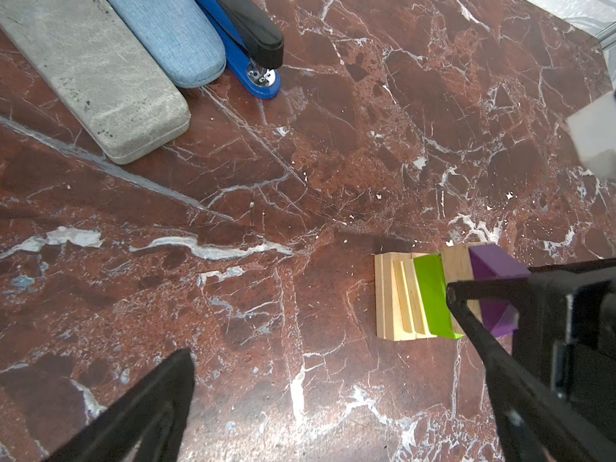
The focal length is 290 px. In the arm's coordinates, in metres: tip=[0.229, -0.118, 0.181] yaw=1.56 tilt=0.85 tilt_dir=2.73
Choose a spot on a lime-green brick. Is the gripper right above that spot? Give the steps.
Lime-green brick: at (434, 294)
Where the gripper would land: (256, 328)
Offset right in the picture ≈ 0.128 m
Offset up in the picture ≈ 0.024 m
Picture right, in the arm's axes = (cos(yaw), sin(yaw)) = (cos(1.56), sin(1.56)) = (0.011, 1.000)
Picture up, in the arm's axes = (-sin(yaw), cos(yaw)) = (-1.000, 0.011)
Move = offset right * picture right + offset up * picture up = 0.128 * (0.011, 1.000) + 0.024 * (-1.000, 0.011) = (-0.023, 0.128) m
New position = tip + move = (0.229, -0.118) + (-0.023, 0.128) = (0.206, 0.010) m
Length of the move = sqrt((-0.023)^2 + 0.128^2) = 0.130 m
Lined up (within 0.02 m)? 0.130 >= 0.02, so no
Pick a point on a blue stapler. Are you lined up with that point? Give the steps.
Blue stapler: at (240, 32)
Where the gripper would land: (256, 328)
Offset right in the picture ≈ -0.039 m
Offset up in the picture ≈ 0.228 m
Picture right, in the arm's axes = (cos(yaw), sin(yaw)) = (cos(1.56), sin(1.56)) = (0.011, 1.000)
Picture up, in the arm's axes = (-sin(yaw), cos(yaw)) = (-1.000, 0.011)
Move = offset right * picture right + offset up * picture up = -0.039 * (0.011, 1.000) + 0.228 * (-1.000, 0.011) = (-0.228, -0.036) m
New position = tip + move = (0.229, -0.118) + (-0.228, -0.036) = (0.001, -0.154) m
Length of the move = sqrt((-0.228)^2 + (-0.036)^2) = 0.231 m
Lined up (within 0.02 m)? 0.231 >= 0.02, so no
